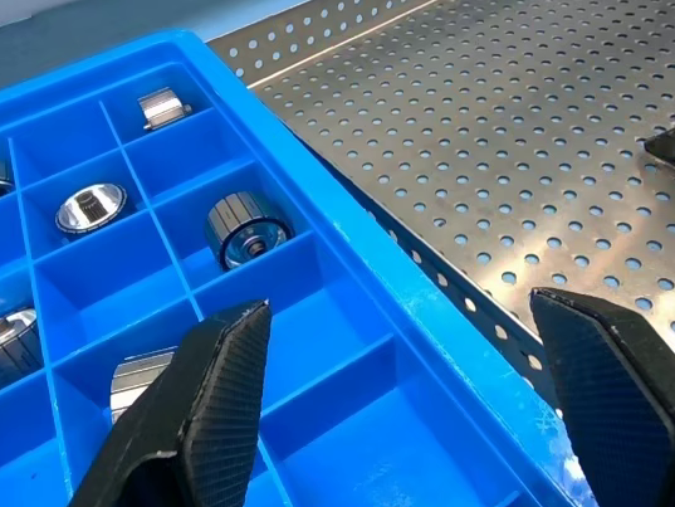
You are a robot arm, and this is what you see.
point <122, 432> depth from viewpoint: 0.066 metres.
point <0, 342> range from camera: 0.185 metres.
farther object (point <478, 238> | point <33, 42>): Point <33, 42>.
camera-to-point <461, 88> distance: 0.324 metres.
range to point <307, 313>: 0.209 metres.
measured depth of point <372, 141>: 0.302 metres.
